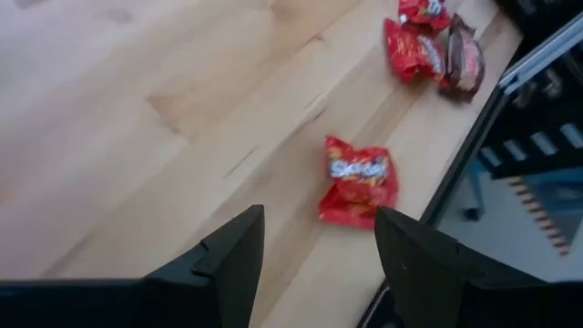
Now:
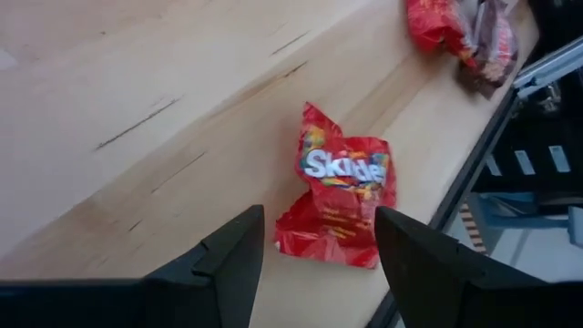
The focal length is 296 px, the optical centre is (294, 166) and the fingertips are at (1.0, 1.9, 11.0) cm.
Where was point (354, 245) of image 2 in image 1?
[370, 216]
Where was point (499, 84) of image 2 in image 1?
[474, 91]
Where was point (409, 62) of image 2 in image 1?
[398, 91]
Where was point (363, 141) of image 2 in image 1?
[369, 151]
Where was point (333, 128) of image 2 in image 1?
[347, 147]
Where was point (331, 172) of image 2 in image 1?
[347, 173]
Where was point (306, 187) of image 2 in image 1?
[333, 183]
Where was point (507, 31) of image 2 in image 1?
[474, 52]
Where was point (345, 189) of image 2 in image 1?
[357, 181]
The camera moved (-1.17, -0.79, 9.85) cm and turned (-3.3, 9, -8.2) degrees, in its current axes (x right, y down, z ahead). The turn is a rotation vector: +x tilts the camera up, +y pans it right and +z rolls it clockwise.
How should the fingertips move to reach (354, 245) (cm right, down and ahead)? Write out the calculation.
Match in image 1: (370, 216)
Lens distortion: small
With the camera's turn undone = (370, 216) rotated by (3.3, -9, 8.2) degrees = (315, 204)
Disparity in y = 204 − 245 = -41 px
Pixels from centre = 204 − 166 = 38 px
Depth = (focal length × move down − pixels from centre × move ahead) / disparity = (296 × (-0.79) − 38 × 9.85) / (-41) = (-233.84 − 374.3) / (-41) = -608.14 / (-41) = 14.8 cm
Right of the camera = (x − centre x) × depth / focal length = (354 − 294) × 14.8 / 296 = 3.0 cm
Down from the camera = (y − centre y) × depth / focal length = (245 − 166) × 14.8 / 296 = 4.0 cm
Offset = (right, down, depth) − fingertips = (3.0, 4.0, 14.8) − (1.0, 1.9, 11.0) = (2.0, 2.1, 3.8) cm
Between the fingers? no
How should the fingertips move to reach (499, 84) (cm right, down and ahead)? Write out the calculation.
Match in image 1: (474, 91)
Lens distortion: small
With the camera's turn undone = (474, 91) rotated by (3.3, -9, 8.2) degrees = (427, 101)
Disparity in x = 427 − 499 = -72 px
Pixels from centre = 427 − 294 = 133 px
Depth = (focal length × move right − pixels from centre × move ahead) / disparity = (296 × (-1.17) − 133 × 9.85) / (-72) = (-346.32 − 1310.05) / (-72) = -1656.37 / (-72) = 23.0 cm
Right of the camera ≈ 16.2 cm
Down from the camera ≈ -6.5 cm
Offset = (right, down, depth) − fingertips = (16.2, -6.5, 23.0) − (1.0, 1.9, 11.0) = (15.2, -8.4, 12.0) cm
Between the fingers? no
